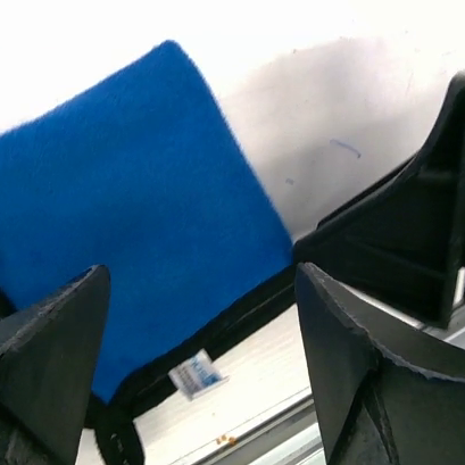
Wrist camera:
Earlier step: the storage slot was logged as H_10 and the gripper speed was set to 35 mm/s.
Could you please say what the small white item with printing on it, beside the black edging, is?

It looks like a fabric label or tag.

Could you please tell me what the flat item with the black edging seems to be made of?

It seems to be made of soft, fuzzy fabric.

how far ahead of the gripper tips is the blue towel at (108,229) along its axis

4.7 cm.

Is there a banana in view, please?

No, there isn't.

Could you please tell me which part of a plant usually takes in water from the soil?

The roots.

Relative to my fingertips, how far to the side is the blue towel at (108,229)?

4.7 cm left.

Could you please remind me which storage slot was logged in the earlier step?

The storage slot was logged as H_10.

